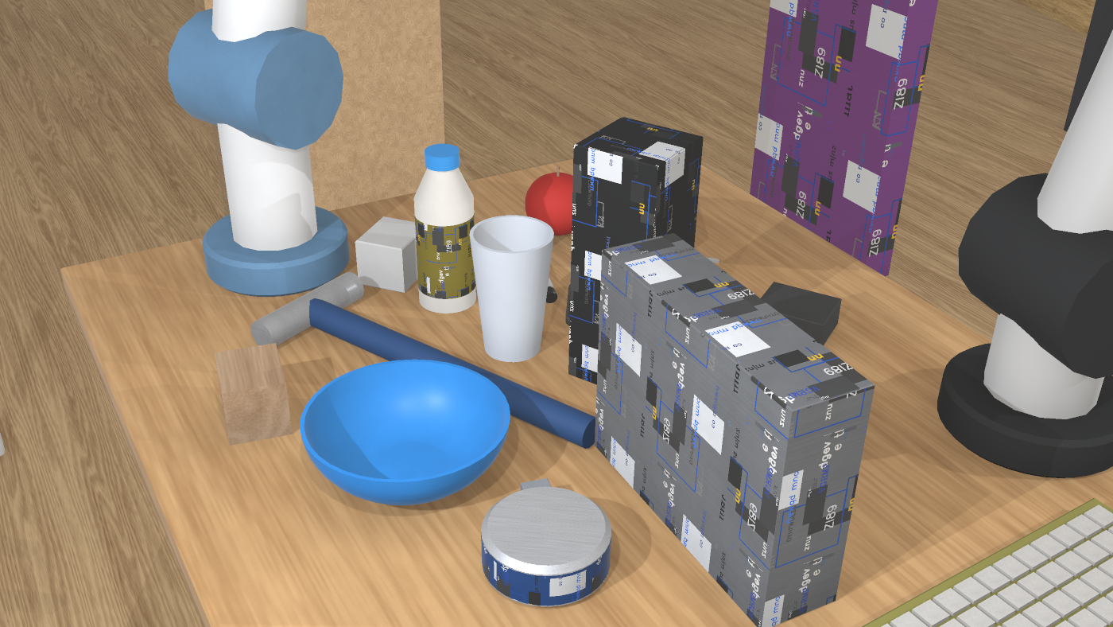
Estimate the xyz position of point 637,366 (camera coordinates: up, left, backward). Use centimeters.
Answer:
(-3.6, -5.5, -79.9)

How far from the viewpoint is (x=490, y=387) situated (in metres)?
0.877

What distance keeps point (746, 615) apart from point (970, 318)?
2.095 meters

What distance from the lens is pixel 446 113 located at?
12.179 feet

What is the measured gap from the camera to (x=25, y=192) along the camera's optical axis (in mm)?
3169

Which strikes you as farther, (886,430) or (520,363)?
(520,363)

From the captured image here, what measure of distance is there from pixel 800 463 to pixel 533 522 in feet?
0.615

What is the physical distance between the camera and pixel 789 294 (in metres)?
1.045

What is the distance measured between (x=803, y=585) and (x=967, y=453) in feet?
0.772

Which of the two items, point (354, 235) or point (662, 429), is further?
point (354, 235)

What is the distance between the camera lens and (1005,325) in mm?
873

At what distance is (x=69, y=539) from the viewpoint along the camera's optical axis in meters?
1.989

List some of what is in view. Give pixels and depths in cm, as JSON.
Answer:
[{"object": "box", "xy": [729, 425], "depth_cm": 70.9}, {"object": "cup", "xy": [512, 283], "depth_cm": 94.5}]

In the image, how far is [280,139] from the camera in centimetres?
101.1

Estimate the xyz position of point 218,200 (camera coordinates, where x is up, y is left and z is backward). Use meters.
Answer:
(0.301, 0.904, -3.138)

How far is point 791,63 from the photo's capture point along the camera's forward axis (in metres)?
2.824

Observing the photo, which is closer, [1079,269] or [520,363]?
[1079,269]

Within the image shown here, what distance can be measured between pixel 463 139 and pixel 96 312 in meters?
2.533
